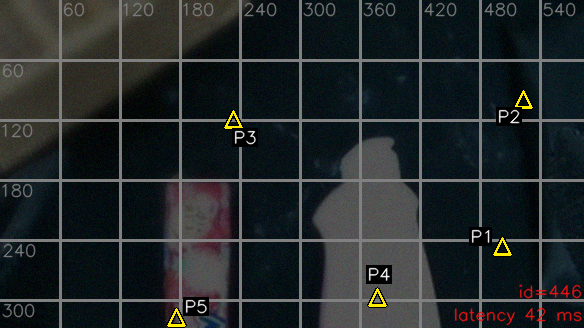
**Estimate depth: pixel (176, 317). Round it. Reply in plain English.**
The estimated depth of pixel (176, 317) from the camera is 27 centimetres.

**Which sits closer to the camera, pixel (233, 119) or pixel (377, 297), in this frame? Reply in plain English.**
Between pixel (233, 119) and pixel (377, 297), the one that comes first in depth is pixel (377, 297).

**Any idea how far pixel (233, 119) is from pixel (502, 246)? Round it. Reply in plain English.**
The actual distance between pixel (233, 119) and pixel (502, 246) is close to 15 centimetres.

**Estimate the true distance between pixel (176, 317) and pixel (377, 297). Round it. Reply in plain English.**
The vector from pixel (176, 317) to pixel (377, 297) has a length of 9 centimetres.

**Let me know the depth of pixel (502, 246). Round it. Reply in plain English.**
The distance from the camera to pixel (502, 246) comes out to 33 centimetres.

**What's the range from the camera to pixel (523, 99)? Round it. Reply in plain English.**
The distance from the camera to pixel (523, 99) comes out to 36 centimetres.

